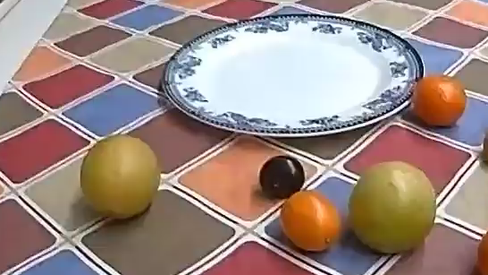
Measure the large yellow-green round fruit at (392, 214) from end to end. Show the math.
Real span: about 4.8 cm
Opposite edges: (392, 161), (392, 253)
Span in pixels = 253 - 161 = 92 px
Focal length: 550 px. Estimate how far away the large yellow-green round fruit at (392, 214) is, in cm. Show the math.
Depth = focal length * real span / span in pixels = 550 * 4.8 / 92 = 28.7 cm
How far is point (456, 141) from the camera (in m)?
0.36
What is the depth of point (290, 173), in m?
0.32
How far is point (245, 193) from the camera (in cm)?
34.1
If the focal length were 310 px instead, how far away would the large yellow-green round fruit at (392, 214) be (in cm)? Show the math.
Depth = focal length * real span / span in pixels = 310 * 4.8 / 92 = 16.2 cm
